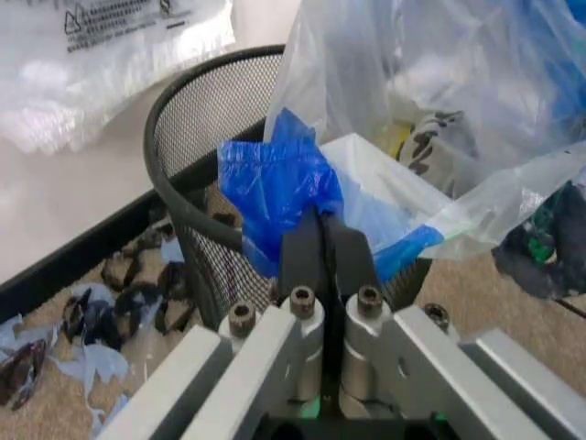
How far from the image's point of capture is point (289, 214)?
13.1 cm

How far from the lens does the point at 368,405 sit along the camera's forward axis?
90 mm

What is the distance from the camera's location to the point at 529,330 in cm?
42.6

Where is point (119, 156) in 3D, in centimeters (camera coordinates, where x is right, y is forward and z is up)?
(-26.5, 45.6, 7.6)

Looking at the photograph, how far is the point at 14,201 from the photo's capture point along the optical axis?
14.78 inches

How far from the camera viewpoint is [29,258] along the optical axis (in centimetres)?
40.9

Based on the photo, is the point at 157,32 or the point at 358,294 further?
the point at 157,32

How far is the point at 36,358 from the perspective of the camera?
0.38 metres

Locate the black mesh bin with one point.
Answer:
(197, 118)

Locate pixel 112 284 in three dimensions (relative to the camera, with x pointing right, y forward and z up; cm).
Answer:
(-27.8, 45.9, -7.3)

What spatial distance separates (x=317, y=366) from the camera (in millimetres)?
87

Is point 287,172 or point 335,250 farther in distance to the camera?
point 287,172

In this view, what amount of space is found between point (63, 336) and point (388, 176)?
0.47m

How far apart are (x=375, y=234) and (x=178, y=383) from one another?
0.10 meters

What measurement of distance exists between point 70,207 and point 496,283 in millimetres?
658

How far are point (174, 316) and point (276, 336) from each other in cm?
40.4

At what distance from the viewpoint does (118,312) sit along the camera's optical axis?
1.372 ft

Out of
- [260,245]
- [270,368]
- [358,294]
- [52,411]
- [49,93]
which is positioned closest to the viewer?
[270,368]
